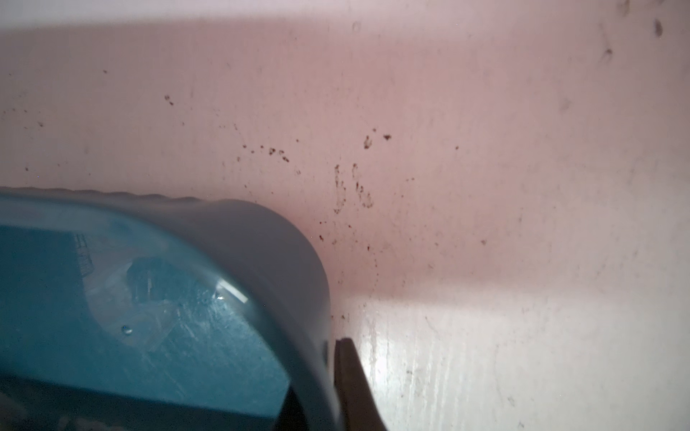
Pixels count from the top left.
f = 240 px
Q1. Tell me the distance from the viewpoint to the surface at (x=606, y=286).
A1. approximately 10cm

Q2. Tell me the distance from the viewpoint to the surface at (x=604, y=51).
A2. approximately 10cm

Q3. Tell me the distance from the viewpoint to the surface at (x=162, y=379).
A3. approximately 14cm

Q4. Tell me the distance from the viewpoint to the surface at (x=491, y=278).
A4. approximately 11cm

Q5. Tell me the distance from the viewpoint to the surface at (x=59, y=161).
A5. approximately 14cm

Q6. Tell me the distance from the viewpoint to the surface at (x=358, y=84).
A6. approximately 11cm

